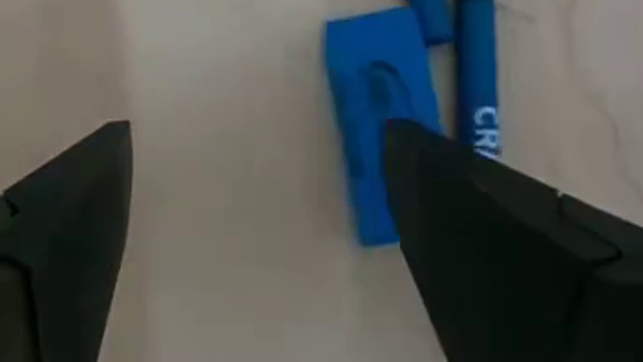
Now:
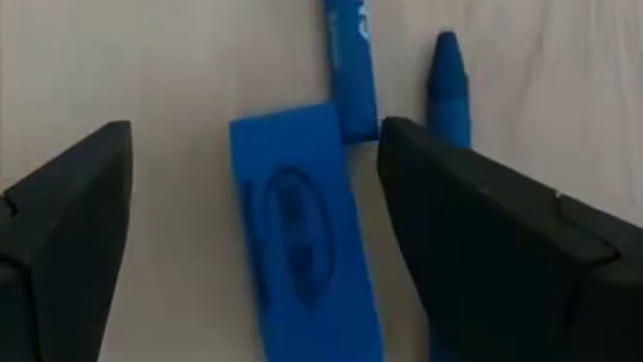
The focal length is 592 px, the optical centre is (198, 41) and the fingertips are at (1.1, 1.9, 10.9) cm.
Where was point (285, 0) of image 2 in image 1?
out of view
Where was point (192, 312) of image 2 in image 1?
[293, 189]
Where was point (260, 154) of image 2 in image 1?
[349, 50]
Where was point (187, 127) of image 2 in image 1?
[282, 34]
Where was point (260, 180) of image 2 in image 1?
[350, 70]
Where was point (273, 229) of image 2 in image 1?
[363, 110]
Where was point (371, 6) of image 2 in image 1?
out of view
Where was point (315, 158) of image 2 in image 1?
[398, 54]
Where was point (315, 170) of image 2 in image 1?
[399, 64]
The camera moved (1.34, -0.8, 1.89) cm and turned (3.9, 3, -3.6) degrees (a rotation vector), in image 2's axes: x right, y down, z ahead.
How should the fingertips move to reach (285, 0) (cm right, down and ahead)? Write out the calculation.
Same point in image 1: out of view, so can't triangulate
Depth by eye ≈ 11.9 cm
Right of the camera = (x − centre x) × depth ÷ focal length = (285 − 198) × 11.9 ÷ 592 = 1.7 cm
Down from the camera = (y − centre y) × depth ÷ focal length = (0 − 41) × 11.9 ÷ 592 = -0.8 cm
From the fingertips = (right, down, depth) − fingertips = (1.7, -0.8, 11.9) − (1.1, 1.9, 10.9) = (0.6, -2.7, 1.0) cm
Between the fingers? no
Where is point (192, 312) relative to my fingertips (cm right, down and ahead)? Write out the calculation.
Same point in image 1: (293, 189)
Lens distortion: small
Without the rotation = (293, 189) rotated by (-3.9, -3, 3.6) degrees = (252, 236)
Shift in y = 236 − 312 = -76 px
Pixels from centre = 236 − 41 = 195 px
Depth = (focal length × move down − pixels from centre × move ahead) ÷ shift = (592 × (-0.8) − 195 × 1.89) ÷ (-76) = (-473.6 − 368.55) ÷ (-76) = -842.15 ÷ (-76) = 11.1 cm
Right of the camera = (x − centre x) × depth ÷ focal length = (192 − 198) × 11.1 ÷ 592 = -0.1 cm
Down from the camera = (y − centre y) × depth ÷ focal length = (312 − 41) × 11.1 ÷ 592 = 5.1 cm
From the fingertips = (right, down, depth) − fingertips = (-0.1, 5.1, 11.1) − (1.1, 1.9, 10.9) = (-1.2, 3.2, 0.2) cm
Between the fingers? no
